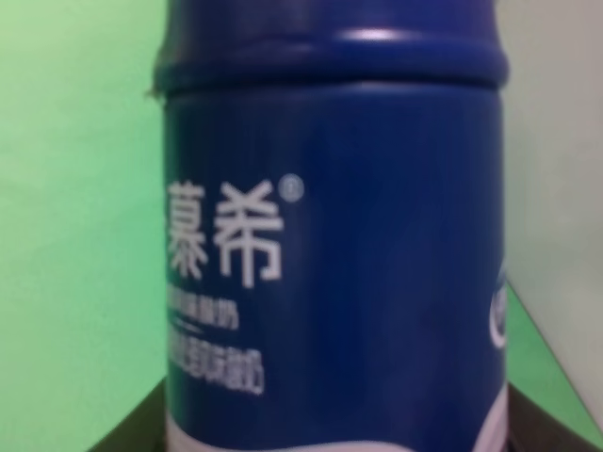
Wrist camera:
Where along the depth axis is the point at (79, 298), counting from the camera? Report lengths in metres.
I'd say 0.373 m.

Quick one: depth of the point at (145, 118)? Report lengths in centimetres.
Close to 47.2 cm.

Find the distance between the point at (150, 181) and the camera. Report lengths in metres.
Around 0.441 m.

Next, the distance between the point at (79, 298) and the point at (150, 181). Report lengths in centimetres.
My estimate is 10.9 cm.

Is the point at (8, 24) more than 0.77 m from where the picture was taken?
no

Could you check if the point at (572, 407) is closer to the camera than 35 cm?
no

